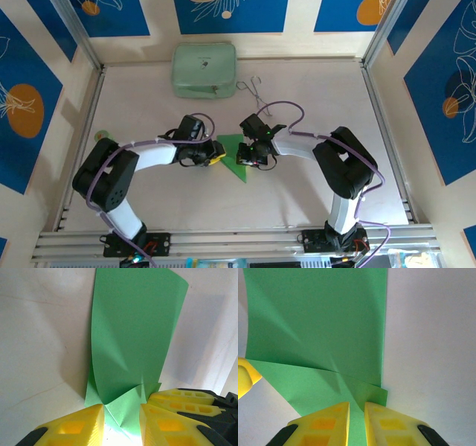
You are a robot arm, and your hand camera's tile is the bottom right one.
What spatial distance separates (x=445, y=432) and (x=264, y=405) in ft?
0.543

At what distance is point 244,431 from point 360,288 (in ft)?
0.834

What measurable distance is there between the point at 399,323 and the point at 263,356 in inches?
4.49

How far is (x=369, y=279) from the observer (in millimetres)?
67

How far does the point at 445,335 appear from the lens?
0.061m

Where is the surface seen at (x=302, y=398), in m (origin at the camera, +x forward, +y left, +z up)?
(0.116, 0.043, -0.033)

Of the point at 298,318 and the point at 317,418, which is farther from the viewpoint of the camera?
the point at 298,318

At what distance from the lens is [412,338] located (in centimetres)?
6.7

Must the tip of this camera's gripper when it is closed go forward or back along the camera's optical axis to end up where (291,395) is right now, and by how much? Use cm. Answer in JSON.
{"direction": "forward", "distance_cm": 2.6}

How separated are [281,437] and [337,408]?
0.104 feet

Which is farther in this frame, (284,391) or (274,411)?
(274,411)

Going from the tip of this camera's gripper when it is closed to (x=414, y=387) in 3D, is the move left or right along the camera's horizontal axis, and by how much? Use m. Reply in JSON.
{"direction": "right", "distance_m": 0.029}

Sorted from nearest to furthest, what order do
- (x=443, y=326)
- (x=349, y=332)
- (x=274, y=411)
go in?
(x=443, y=326)
(x=349, y=332)
(x=274, y=411)

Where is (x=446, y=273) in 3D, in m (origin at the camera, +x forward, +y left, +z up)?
(0.055, -0.034, 0.031)

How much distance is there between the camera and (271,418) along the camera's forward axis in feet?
0.517

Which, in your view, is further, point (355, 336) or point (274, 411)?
point (274, 411)

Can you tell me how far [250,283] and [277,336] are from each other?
4.0 cm

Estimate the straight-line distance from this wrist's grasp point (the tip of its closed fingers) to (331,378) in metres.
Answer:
0.027

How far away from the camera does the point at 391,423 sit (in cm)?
7.2

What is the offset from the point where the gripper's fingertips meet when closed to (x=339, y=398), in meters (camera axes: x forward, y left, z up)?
(0.006, 0.013, 0.005)

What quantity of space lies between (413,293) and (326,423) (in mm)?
73

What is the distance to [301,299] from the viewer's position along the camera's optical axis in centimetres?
8.7

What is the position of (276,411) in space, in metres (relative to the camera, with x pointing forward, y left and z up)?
(0.148, 0.082, -0.056)

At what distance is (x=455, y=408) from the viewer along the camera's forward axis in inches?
2.74

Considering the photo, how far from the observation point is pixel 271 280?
0.093 metres

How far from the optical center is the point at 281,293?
93mm

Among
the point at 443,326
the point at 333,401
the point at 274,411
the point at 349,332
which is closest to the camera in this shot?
the point at 443,326
